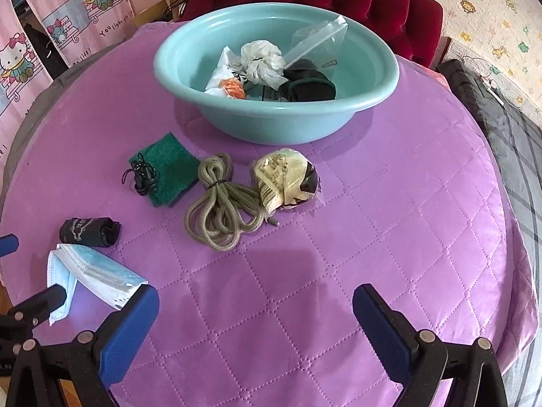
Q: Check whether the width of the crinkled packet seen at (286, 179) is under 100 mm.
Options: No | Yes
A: Yes
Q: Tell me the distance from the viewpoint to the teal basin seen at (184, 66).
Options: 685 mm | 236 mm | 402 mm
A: 236 mm
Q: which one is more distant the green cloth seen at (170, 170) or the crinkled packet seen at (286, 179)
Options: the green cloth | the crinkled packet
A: the green cloth
